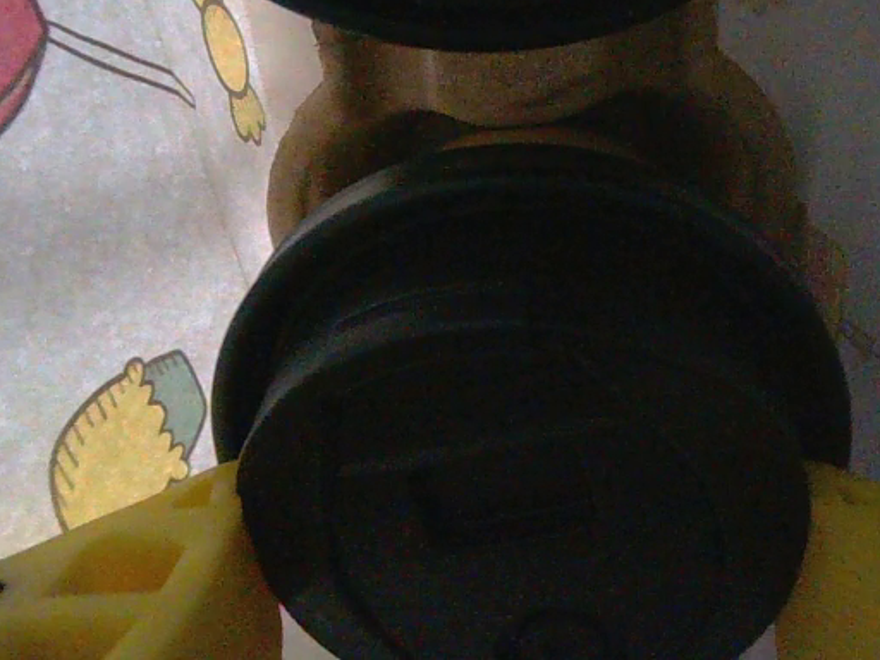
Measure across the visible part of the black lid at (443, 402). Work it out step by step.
Actual size ≈ 8.4 cm
Opposite edges: (213, 402), (846, 402)
Size in the image = 846 - 213 = 633 px
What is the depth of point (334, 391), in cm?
7.0
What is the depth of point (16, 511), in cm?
9.3
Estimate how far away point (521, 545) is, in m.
0.080
